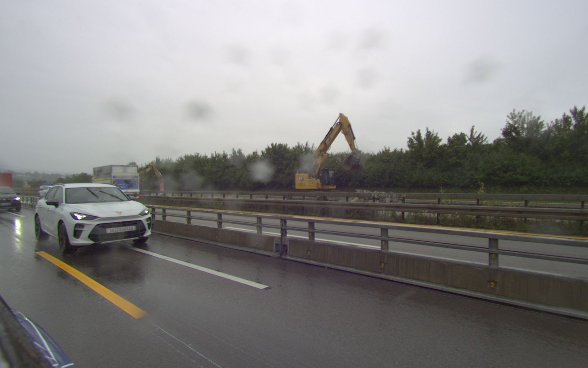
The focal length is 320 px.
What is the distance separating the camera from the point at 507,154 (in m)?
31.6

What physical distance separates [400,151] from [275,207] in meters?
26.8

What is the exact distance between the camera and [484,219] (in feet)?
36.2

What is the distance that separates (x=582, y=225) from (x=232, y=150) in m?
56.5

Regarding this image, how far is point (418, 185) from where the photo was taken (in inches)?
1473

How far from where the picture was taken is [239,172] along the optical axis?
5783 cm

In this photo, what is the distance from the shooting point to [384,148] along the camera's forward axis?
42.3 metres

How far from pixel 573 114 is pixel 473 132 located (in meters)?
8.46

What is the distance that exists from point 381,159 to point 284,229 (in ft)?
109

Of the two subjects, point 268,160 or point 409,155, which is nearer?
point 409,155

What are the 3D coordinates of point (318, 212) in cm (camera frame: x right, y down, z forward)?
(119, 138, 1564)

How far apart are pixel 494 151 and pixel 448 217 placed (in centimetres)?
2715

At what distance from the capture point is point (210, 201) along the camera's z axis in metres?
21.1

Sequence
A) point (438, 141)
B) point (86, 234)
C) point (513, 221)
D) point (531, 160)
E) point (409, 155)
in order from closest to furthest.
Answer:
point (86, 234), point (513, 221), point (531, 160), point (438, 141), point (409, 155)

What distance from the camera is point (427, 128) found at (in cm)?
3749

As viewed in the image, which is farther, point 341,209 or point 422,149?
point 422,149

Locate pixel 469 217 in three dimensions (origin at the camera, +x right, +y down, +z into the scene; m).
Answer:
(6.47, 1.19, 11.69)

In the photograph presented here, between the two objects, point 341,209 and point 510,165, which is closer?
point 341,209

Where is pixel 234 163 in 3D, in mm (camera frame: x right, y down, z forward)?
(-11341, -3689, 59722)

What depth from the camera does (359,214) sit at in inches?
547

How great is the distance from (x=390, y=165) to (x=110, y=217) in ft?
122

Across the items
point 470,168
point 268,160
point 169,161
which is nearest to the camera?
point 470,168

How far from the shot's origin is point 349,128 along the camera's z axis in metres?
29.6
